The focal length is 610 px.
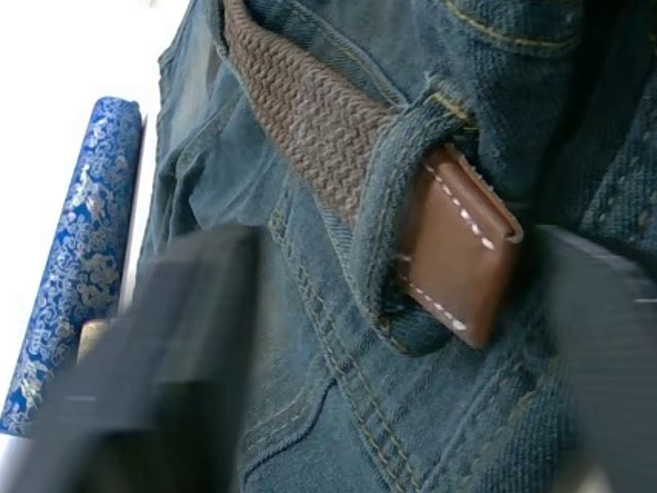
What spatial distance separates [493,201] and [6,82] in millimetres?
750

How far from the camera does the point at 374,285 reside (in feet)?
0.376

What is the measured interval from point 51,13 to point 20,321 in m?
0.379

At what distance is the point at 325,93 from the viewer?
0.151 metres

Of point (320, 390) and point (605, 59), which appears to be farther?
point (320, 390)

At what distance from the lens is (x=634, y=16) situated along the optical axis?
89 mm

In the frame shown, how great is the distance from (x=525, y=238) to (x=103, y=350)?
0.069 meters

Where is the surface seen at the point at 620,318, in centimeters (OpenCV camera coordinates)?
(3.4, 0.8, 6.9)

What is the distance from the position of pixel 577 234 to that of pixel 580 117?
0.068 ft

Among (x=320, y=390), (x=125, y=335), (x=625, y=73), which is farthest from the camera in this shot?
(x=320, y=390)

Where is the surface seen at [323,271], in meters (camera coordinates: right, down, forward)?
(-0.001, 0.007, 0.181)

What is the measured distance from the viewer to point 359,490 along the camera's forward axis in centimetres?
14.0

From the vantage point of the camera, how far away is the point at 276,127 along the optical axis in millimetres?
179

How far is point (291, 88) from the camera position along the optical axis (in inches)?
6.69

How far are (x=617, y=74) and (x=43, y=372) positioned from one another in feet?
1.969

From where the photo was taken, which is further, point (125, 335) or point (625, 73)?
point (625, 73)

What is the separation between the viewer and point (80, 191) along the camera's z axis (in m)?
0.650

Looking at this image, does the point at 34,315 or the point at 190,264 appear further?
the point at 34,315

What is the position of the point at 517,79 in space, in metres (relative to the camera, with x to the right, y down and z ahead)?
(0.029, -0.025, 0.090)

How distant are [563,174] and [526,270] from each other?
0.017 m

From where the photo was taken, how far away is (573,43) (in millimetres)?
86

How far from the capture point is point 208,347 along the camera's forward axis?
6.4 centimetres

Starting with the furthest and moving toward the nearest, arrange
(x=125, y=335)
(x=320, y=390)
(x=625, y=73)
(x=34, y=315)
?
1. (x=34, y=315)
2. (x=320, y=390)
3. (x=625, y=73)
4. (x=125, y=335)
